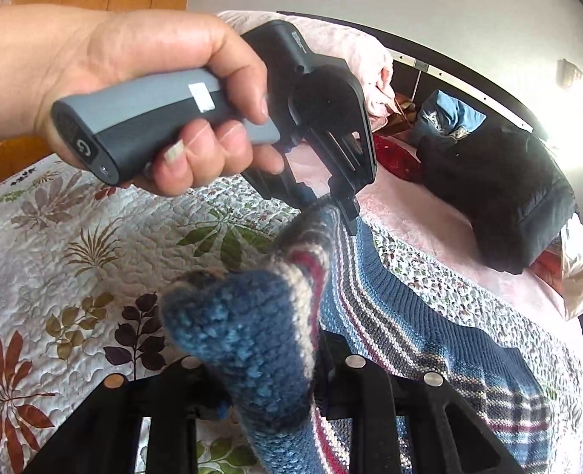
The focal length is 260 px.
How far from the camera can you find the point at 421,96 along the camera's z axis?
1249 millimetres

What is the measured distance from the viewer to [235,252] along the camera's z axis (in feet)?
1.071

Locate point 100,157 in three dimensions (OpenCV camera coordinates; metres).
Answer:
(-0.067, -0.029, 0.071)

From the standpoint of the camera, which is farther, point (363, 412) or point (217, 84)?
point (217, 84)

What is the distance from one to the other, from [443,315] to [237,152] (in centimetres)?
35.7

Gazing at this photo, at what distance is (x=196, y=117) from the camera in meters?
0.100

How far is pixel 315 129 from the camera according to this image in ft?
0.510

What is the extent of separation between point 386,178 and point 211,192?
47.8 centimetres

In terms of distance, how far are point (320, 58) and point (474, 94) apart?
5.349ft

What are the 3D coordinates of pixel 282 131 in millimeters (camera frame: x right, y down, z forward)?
(-5, -65, 153)

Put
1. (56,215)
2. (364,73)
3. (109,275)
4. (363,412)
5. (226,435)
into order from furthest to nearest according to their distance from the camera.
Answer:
(364,73) > (56,215) > (109,275) > (226,435) > (363,412)

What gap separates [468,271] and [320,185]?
1.161ft

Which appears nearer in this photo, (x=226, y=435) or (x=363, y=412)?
(x=363, y=412)

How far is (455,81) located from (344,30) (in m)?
1.089

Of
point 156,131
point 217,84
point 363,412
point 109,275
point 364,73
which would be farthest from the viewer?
point 364,73

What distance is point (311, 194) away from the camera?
0.759ft

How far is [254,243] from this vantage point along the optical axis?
1.129 feet

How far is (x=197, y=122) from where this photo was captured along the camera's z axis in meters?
0.097

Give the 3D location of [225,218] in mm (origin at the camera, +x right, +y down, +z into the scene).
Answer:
(-95, -28, 372)

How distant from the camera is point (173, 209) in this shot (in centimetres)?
36.2

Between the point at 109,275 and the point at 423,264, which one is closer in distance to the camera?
the point at 109,275

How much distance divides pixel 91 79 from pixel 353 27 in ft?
5.657

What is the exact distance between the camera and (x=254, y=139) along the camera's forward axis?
133 millimetres
